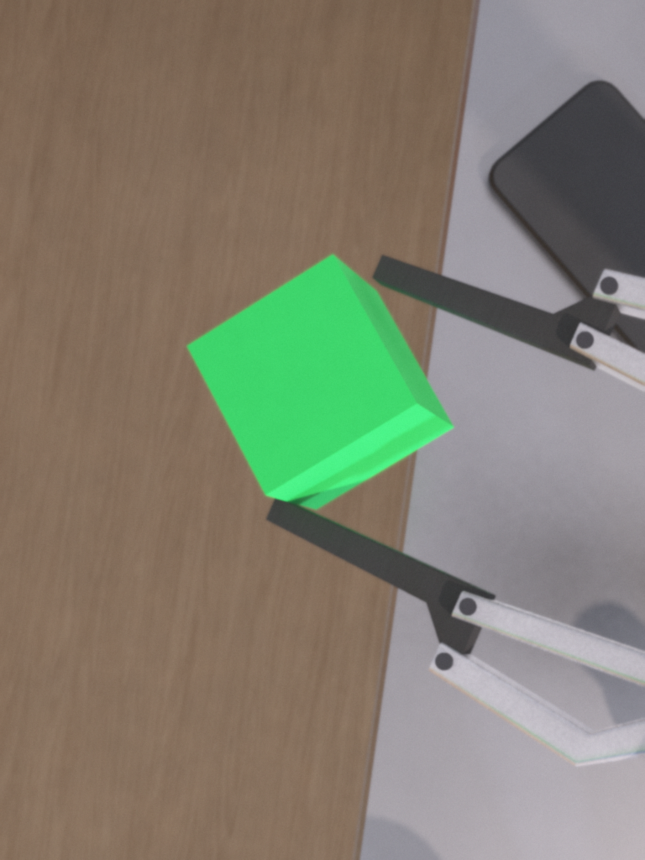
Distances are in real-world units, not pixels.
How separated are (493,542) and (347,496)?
24.66 inches

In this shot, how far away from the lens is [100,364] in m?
1.338

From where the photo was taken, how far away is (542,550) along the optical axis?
2.315 feet

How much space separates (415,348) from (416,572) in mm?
927

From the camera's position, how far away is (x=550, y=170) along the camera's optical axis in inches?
27.93

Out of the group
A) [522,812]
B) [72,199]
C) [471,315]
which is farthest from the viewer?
[72,199]

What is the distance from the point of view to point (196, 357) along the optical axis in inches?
16.73

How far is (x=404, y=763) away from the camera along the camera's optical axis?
0.699 metres

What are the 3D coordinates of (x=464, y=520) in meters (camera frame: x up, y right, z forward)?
(-0.039, 0.061, 0.706)

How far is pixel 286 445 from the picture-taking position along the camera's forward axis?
41.5cm

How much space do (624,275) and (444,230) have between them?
310 mm

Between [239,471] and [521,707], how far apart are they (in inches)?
36.78

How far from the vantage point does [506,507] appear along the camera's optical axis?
707 mm

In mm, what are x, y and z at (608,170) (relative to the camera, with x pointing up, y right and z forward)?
(112, 124, 709)

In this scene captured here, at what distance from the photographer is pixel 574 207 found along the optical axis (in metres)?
0.708

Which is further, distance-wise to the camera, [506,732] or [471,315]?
[506,732]

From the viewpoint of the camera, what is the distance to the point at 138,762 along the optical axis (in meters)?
1.314

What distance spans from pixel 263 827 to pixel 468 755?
0.646 metres

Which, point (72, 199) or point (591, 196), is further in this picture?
point (72, 199)

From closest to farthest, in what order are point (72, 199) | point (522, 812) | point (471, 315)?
point (471, 315) → point (522, 812) → point (72, 199)

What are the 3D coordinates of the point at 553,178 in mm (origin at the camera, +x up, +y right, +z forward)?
(109, 100, 709)

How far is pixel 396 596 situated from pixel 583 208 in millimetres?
186
